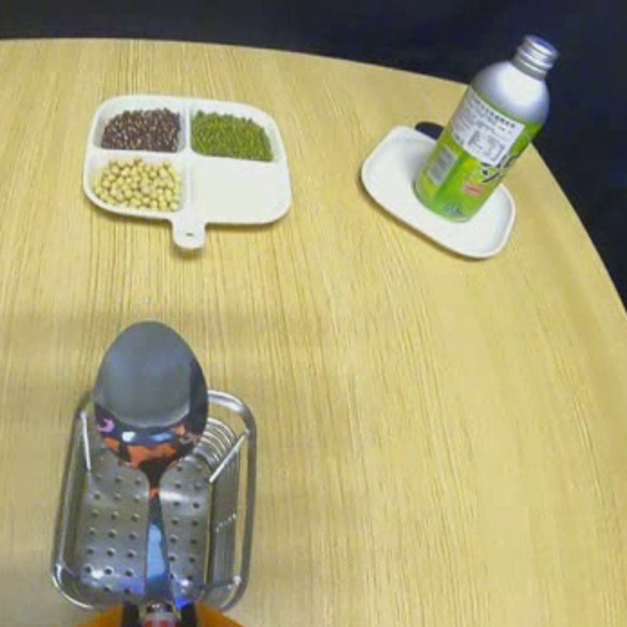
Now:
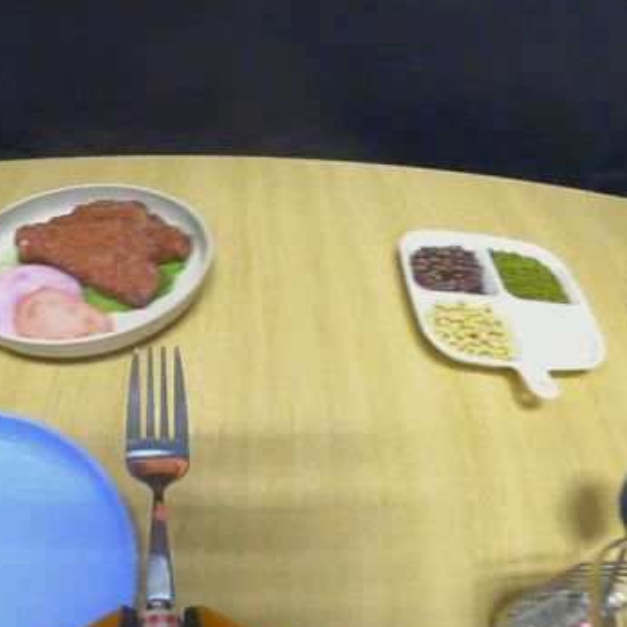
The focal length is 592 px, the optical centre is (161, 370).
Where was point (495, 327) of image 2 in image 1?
[166, 182]
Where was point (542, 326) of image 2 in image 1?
[223, 181]
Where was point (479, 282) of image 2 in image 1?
[171, 141]
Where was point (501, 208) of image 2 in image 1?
[245, 77]
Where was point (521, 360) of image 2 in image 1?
[181, 212]
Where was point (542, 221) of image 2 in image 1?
[286, 88]
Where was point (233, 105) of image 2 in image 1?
out of view
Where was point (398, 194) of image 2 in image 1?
[135, 65]
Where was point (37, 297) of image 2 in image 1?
out of view
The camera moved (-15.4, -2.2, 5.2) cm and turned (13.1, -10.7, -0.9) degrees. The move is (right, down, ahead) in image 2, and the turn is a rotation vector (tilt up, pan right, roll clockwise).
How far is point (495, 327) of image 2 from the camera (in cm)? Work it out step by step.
Same point in image 1: (166, 182)
Lens distortion: too large to triangulate
Depth ≈ 37.7 cm
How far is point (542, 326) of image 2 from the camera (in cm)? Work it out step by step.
Same point in image 1: (223, 181)
Lens distortion: too large to triangulate
Depth ≈ 37.3 cm
